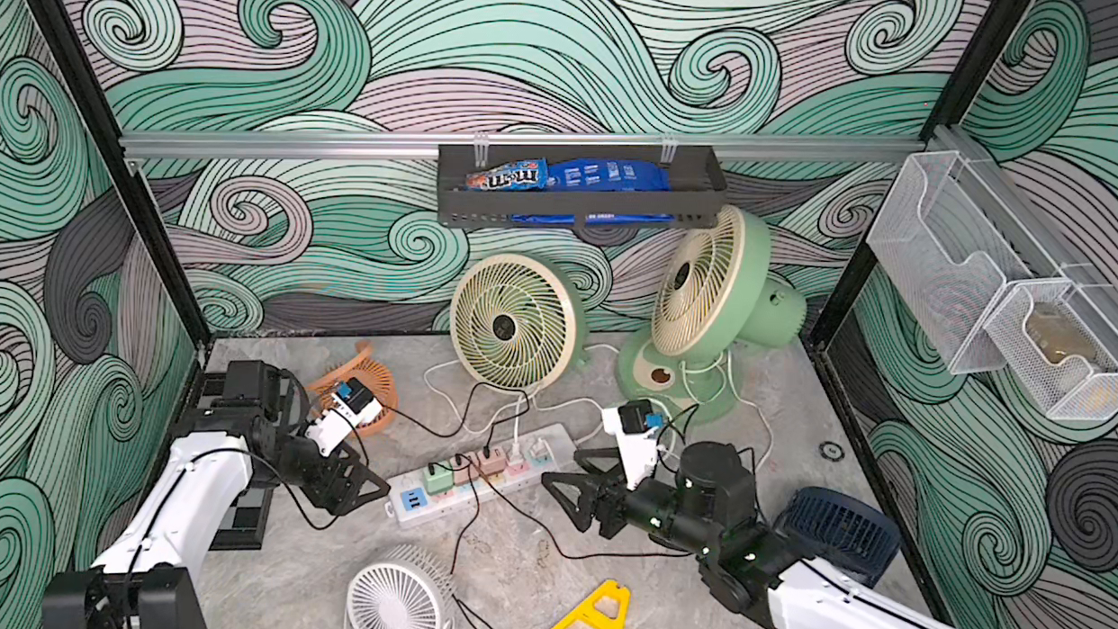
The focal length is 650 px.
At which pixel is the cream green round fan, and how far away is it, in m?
(518, 322), 1.052 m
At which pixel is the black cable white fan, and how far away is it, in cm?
(400, 606), 79.7 cm
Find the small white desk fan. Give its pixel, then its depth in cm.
(396, 604), 79.9 cm
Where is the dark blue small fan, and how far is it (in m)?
(856, 536), 0.830 m
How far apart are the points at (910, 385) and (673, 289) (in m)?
0.414
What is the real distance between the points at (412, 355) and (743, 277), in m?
0.592
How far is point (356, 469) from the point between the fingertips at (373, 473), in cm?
9.1
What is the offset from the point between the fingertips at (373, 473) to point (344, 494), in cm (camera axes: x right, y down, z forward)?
-1.8, 1.1, -9.5
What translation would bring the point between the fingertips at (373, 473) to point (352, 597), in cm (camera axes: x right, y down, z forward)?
-2.0, 15.1, -3.6
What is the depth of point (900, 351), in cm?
105.4
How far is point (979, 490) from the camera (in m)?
0.893
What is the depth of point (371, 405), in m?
0.780
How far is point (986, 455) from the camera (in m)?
0.879
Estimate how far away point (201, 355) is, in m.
1.243
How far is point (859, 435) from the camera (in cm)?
114.6
